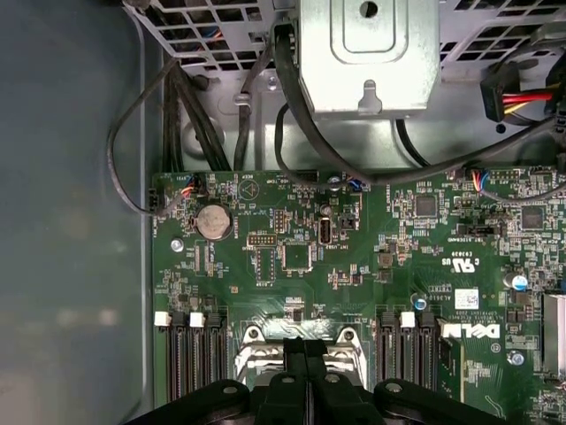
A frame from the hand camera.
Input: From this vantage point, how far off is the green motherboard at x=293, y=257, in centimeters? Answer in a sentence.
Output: The z-distance from the camera to the green motherboard at x=293, y=257 is 20.6 centimeters.
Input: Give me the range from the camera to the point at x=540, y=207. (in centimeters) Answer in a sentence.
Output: The point at x=540, y=207 appears at a camera distance of 19.4 centimeters.
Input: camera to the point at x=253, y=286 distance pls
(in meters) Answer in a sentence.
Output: The estimated depth of the point at x=253, y=286 from the camera is 0.208 meters.
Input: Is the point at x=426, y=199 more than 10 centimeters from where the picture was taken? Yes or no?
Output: yes
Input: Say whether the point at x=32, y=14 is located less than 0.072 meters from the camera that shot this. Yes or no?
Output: no
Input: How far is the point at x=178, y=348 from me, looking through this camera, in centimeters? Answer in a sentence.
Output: The point at x=178, y=348 lies at roughly 21.0 centimeters from the camera.
